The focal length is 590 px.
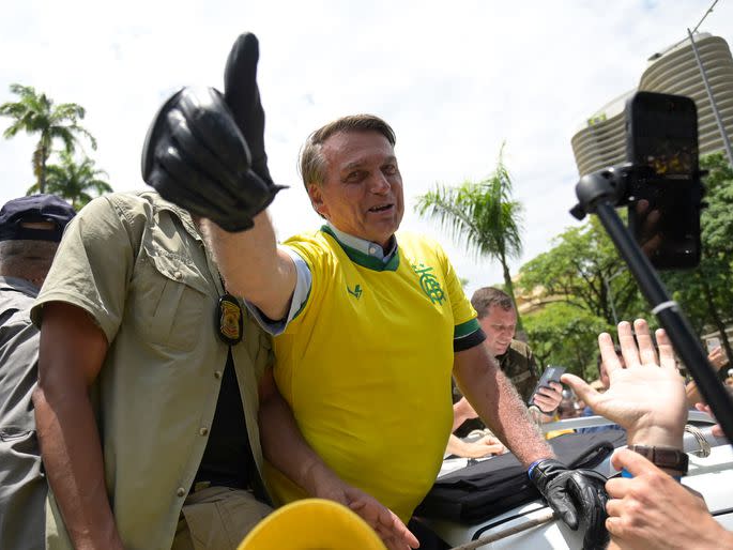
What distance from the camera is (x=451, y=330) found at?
243cm

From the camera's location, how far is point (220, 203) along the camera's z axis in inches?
42.9

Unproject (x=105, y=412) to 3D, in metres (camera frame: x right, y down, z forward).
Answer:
(-0.77, 0.40, 1.71)

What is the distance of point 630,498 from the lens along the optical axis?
1.47 m

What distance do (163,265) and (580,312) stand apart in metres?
33.8

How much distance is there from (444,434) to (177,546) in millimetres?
1044

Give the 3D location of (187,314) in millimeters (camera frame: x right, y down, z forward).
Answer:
(-559, 122, 1830)

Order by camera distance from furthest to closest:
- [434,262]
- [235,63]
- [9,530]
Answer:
[434,262] > [9,530] > [235,63]

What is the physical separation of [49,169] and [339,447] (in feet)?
96.8

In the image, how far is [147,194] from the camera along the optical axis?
6.64 feet

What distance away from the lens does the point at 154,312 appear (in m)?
1.78

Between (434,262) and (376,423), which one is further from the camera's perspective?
(434,262)

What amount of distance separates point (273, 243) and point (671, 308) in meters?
1.02

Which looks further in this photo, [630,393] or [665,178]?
[630,393]

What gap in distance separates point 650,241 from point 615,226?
0.80 ft

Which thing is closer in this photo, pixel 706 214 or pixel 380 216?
pixel 380 216

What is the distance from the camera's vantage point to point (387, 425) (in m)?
2.08

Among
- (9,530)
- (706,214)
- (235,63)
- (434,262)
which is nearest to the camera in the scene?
(235,63)

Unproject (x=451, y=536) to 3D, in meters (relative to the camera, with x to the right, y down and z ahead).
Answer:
(0.31, 0.97, 2.18)

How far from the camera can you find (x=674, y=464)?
1685mm

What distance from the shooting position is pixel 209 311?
190cm

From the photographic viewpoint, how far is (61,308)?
5.49 feet

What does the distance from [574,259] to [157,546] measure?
3403 cm
